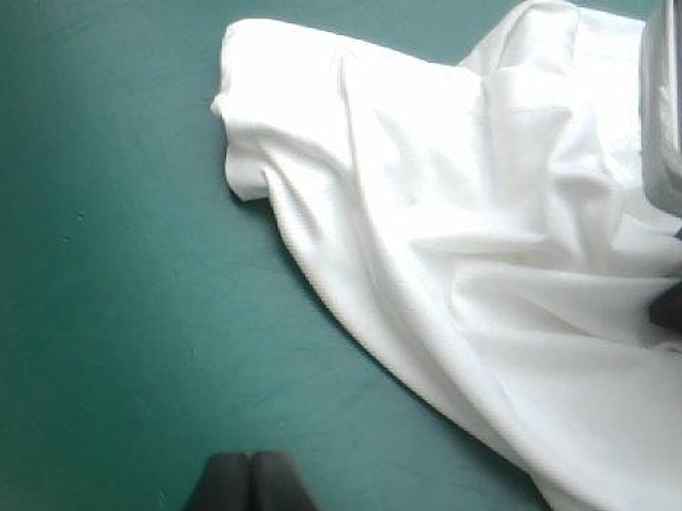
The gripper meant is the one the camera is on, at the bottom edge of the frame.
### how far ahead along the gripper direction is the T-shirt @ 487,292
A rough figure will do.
9 in

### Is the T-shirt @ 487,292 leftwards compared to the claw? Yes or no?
no

